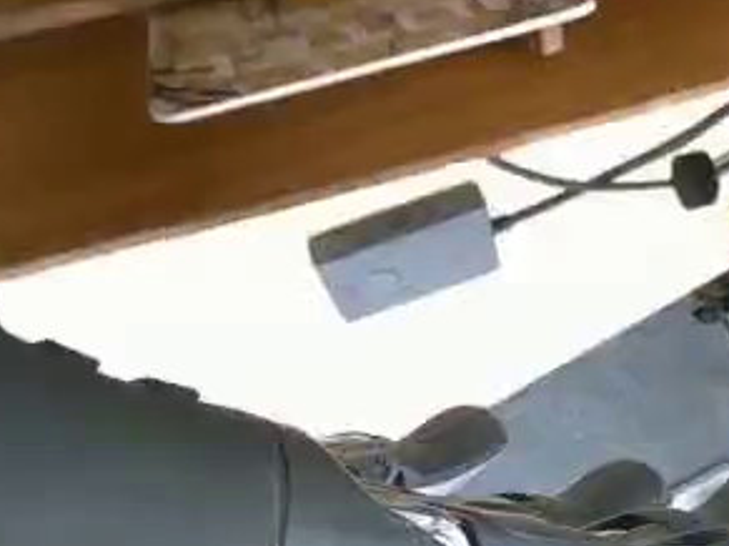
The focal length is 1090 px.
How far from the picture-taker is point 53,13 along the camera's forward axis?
16.2 cm

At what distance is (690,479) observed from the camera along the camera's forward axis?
11.445ft

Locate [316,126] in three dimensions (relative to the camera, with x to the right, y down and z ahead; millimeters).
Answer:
(-7, -23, 176)

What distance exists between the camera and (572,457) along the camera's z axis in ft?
10.014

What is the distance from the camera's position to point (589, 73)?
6.90 inches

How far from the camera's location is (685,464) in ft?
11.031

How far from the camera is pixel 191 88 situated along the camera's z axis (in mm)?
139

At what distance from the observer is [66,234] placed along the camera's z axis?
0.568ft

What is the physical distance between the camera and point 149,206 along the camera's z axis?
17.4cm

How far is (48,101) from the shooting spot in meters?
0.187
